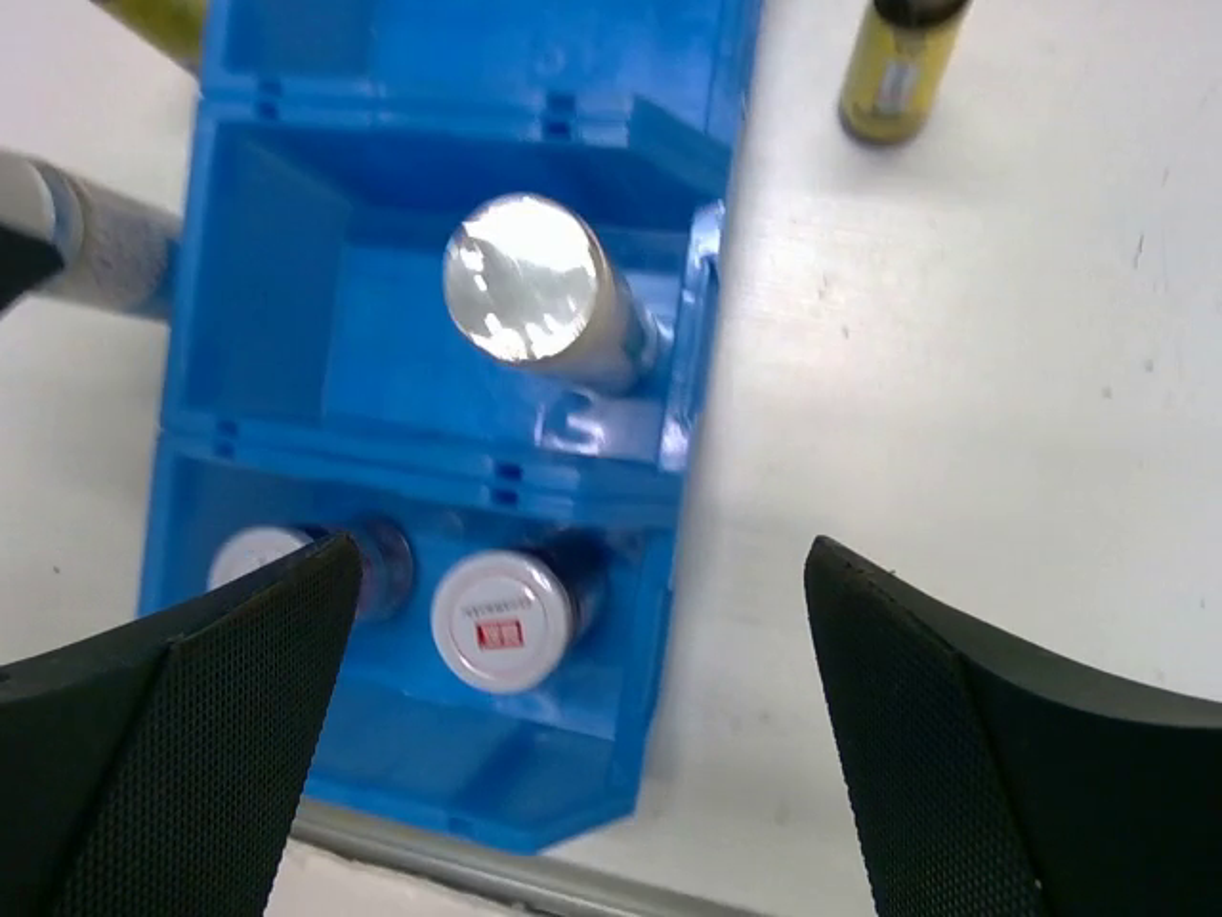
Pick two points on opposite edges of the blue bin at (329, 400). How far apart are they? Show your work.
Real span ≈ 24.2 cm
Edge pixels: (169, 360), (693, 433)
Span in pixels = sqrt((693 - 169)^2 + (433 - 360)^2) = 529 px
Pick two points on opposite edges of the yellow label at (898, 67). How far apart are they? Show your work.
Real span ≈ 3.8 cm
Edge pixels: (854, 52), (937, 80)
Span in pixels = sqrt((937 - 854)^2 + (80 - 52)^2) = 88 px
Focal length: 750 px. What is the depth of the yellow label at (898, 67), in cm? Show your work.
Depth = focal length * real span / span in pixels = 750 * 3.8 / 88 = 32.4 cm
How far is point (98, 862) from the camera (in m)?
0.076
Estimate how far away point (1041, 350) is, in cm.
36.4
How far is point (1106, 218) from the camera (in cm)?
35.7
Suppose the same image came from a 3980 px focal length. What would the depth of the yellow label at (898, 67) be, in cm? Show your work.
Depth = focal length * real span / span in pixels = 3980 * 3.8 / 88 = 171.9 cm
